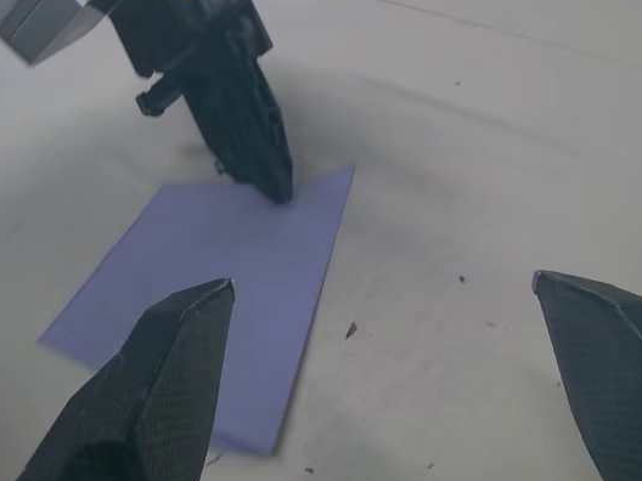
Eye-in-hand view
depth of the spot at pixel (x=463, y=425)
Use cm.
about 14.8 cm
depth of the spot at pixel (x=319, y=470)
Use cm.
about 14.8 cm
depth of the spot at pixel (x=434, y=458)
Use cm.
about 14.3 cm
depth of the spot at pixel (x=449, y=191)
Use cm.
about 21.2 cm
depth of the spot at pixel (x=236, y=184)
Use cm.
about 23.9 cm
